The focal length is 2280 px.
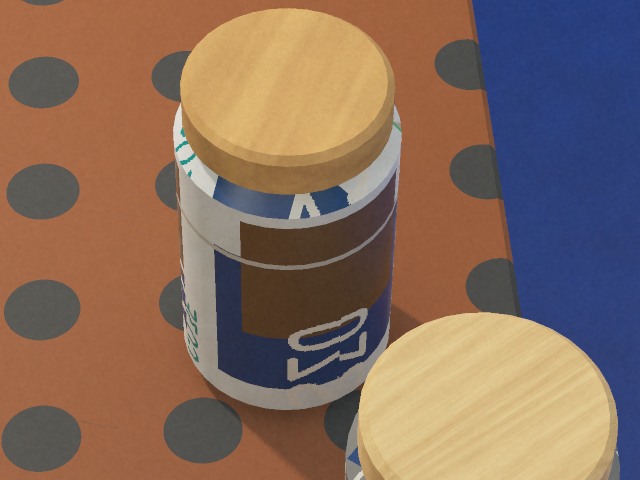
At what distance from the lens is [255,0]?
0.771m

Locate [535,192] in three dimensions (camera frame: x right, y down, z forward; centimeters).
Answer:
(14.7, -3.2, 155.6)

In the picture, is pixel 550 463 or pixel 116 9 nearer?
pixel 550 463

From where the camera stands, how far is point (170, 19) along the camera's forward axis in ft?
2.510

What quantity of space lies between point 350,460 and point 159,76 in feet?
0.839

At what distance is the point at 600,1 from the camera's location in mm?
1671

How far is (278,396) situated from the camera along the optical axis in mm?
654

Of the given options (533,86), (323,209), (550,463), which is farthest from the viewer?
(533,86)

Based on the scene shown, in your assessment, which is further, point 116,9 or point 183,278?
point 116,9

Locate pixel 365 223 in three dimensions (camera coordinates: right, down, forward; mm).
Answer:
(12, -4, 606)

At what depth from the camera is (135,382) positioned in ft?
2.204

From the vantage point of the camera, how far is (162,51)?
29.75 inches

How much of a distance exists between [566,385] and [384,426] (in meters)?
0.043

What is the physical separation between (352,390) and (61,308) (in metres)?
0.094

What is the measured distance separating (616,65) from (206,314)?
40.60 inches

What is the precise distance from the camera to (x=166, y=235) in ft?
2.319

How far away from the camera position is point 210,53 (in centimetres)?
60.1
